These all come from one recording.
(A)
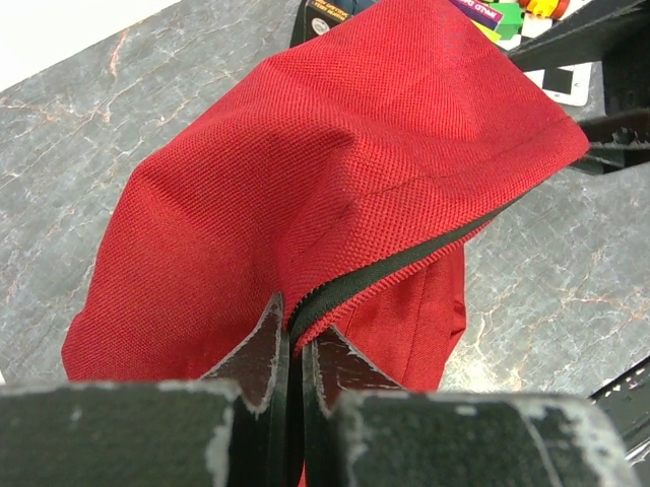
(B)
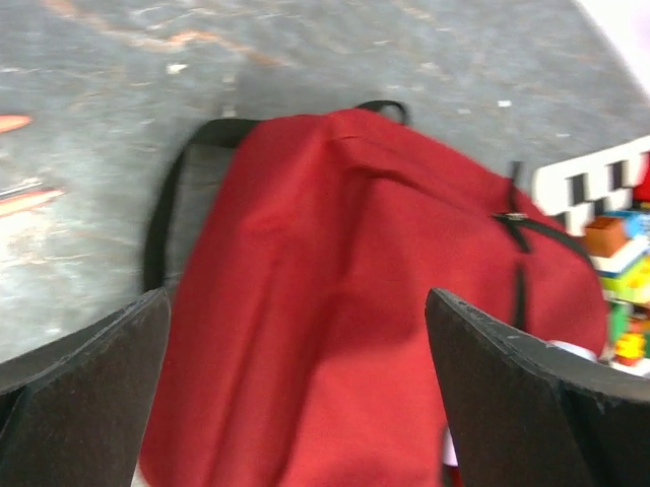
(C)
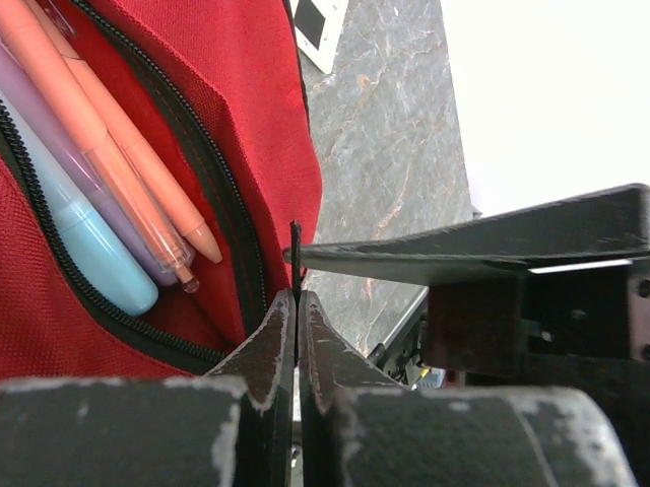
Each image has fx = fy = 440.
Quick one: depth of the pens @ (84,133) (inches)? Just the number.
5
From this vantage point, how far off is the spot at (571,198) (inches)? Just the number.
6
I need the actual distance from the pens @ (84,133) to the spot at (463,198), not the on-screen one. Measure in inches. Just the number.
25
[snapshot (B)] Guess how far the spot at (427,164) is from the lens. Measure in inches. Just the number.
12
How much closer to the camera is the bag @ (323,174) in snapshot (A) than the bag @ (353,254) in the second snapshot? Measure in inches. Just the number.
6
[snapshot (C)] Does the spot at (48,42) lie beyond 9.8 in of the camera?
no
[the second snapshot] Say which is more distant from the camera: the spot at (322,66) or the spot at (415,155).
spot at (322,66)
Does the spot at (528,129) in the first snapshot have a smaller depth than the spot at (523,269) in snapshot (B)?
yes
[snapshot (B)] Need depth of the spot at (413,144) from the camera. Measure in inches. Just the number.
12
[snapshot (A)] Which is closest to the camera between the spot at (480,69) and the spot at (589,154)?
spot at (480,69)
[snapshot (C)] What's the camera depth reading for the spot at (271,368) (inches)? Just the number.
3
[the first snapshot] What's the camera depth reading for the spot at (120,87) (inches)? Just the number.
22
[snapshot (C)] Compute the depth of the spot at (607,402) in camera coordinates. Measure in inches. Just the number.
5
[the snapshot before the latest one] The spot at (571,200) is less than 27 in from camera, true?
yes
